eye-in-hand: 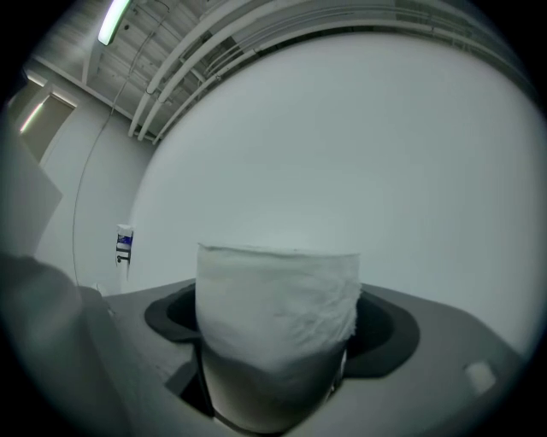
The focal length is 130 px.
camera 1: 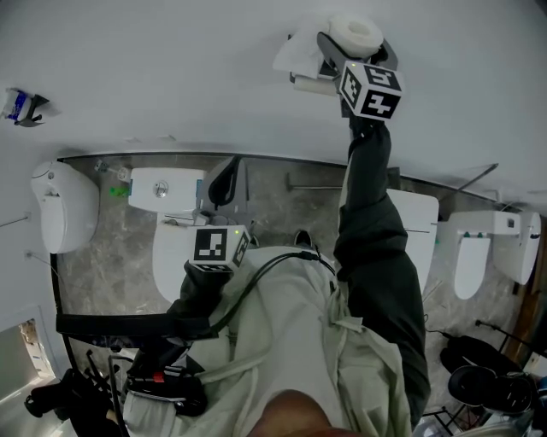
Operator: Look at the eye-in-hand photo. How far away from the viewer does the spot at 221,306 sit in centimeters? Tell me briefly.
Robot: Approximately 5.9 centimeters.
